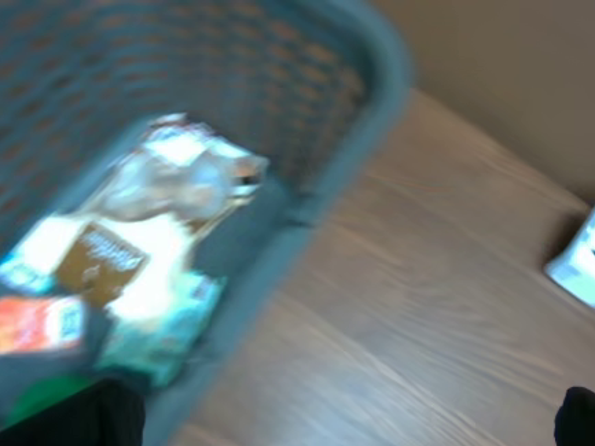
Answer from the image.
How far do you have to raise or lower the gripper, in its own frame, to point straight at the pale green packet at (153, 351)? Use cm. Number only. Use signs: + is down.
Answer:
20.3
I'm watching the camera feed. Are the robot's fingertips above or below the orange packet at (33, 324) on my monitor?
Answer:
below
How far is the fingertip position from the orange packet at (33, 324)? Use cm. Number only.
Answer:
42.8
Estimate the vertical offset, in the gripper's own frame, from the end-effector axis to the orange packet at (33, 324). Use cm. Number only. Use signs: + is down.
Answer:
17.1
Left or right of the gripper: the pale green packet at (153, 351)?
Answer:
left
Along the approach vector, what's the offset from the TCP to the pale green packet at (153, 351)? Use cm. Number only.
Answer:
26.6
